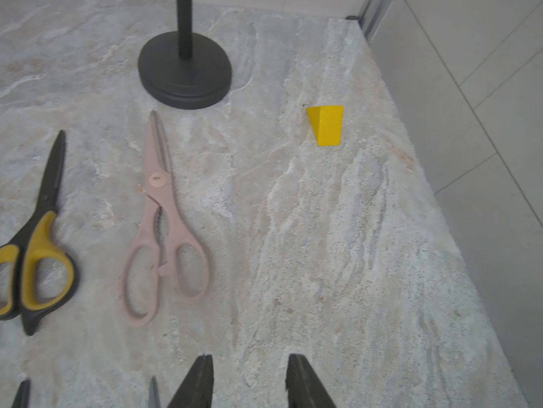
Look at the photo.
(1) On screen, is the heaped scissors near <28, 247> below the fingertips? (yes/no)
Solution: No
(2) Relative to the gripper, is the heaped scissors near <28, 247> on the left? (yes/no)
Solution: Yes
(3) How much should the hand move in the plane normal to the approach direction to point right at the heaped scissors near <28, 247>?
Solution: 18.2 centimeters left; 2.2 centimeters down
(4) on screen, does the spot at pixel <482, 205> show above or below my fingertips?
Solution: Above
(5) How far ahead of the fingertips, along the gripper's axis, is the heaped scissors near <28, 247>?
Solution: 10.7 centimeters
